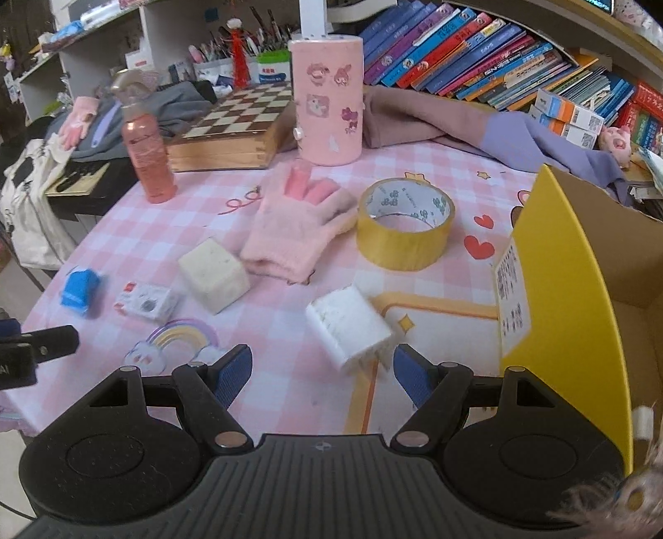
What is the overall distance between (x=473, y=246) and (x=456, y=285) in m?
0.06

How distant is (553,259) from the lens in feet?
0.49

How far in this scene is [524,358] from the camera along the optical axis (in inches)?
6.49

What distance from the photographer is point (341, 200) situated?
12.65 inches

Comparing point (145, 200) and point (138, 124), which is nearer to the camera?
point (138, 124)

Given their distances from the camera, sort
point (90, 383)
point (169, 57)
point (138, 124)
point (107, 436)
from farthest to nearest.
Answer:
point (169, 57) → point (138, 124) → point (90, 383) → point (107, 436)

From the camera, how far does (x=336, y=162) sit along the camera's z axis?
37.7 cm

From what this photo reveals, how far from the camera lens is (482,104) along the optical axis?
0.48m

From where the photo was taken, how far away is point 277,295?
254 mm

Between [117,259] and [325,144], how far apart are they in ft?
0.92

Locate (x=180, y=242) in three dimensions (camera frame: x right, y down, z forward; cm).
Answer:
(-14.6, -3.5, 30.1)

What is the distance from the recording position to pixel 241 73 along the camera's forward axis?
0.48m

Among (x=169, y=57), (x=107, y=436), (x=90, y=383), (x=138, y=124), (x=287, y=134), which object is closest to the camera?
(x=107, y=436)

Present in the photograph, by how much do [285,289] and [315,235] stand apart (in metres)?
0.06

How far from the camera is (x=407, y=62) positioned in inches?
18.20

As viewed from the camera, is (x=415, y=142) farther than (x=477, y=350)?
Yes

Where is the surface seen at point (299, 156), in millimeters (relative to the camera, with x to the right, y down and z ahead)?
(-28, -164, 403)

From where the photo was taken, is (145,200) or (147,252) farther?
(145,200)

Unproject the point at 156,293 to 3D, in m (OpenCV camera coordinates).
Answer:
(-0.140, 0.015, 0.238)

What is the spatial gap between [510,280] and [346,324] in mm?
140

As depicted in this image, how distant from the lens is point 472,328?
0.23 meters

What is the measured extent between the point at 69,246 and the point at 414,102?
70.0cm

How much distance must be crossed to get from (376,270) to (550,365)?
16.8 centimetres
